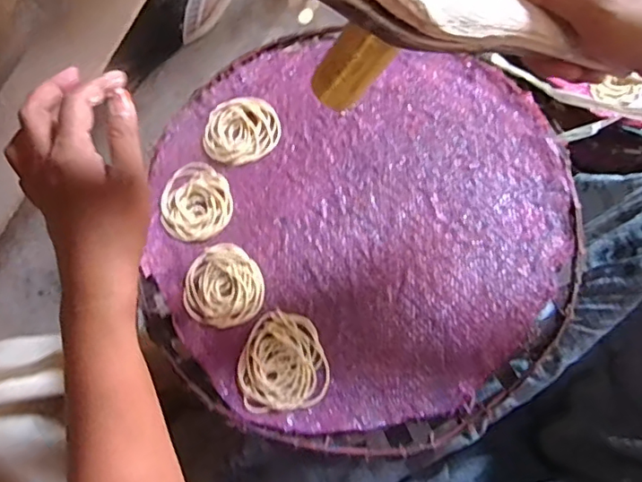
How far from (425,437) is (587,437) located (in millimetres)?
181

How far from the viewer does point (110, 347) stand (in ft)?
1.022

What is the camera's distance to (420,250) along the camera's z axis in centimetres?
45.7

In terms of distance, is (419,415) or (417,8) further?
(419,415)

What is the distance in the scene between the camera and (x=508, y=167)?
469mm

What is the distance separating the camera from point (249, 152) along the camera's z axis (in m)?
0.491

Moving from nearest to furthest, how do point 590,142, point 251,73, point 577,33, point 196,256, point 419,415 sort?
point 577,33, point 419,415, point 196,256, point 251,73, point 590,142

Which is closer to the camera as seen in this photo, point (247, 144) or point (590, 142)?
point (247, 144)

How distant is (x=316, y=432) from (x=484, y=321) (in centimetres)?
16.1

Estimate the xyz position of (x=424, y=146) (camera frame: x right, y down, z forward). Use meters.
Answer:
(0.094, -0.086, 0.485)

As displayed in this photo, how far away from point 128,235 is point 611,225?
41.9 centimetres

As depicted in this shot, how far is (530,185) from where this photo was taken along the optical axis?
0.462m

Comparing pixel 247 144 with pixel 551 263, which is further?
pixel 247 144

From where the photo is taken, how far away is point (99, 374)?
310 millimetres

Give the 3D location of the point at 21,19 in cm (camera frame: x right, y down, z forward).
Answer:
(-55.4, -41.0, 98.2)

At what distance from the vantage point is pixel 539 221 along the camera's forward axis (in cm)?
45.1

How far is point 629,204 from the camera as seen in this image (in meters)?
0.479

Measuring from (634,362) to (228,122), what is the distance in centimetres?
42.0

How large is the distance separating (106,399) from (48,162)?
0.475 ft

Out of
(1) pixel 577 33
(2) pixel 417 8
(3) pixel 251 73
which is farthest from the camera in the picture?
(3) pixel 251 73

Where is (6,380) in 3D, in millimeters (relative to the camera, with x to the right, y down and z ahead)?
(-308, 137, 521)

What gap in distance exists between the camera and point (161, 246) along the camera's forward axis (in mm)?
469

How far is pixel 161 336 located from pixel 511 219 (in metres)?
0.313
